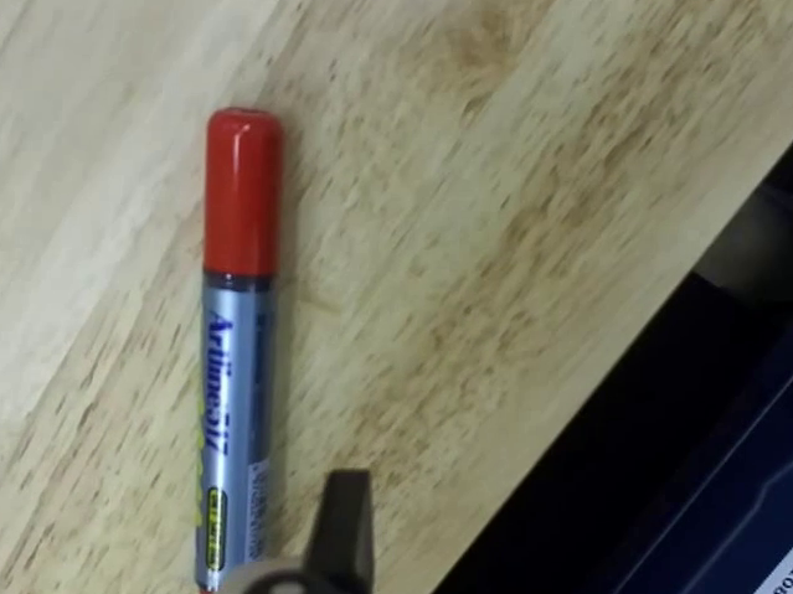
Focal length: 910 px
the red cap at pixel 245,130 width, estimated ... 0.6 inches.
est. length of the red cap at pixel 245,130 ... 1.4 inches.
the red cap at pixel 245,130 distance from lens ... 7.9 inches.
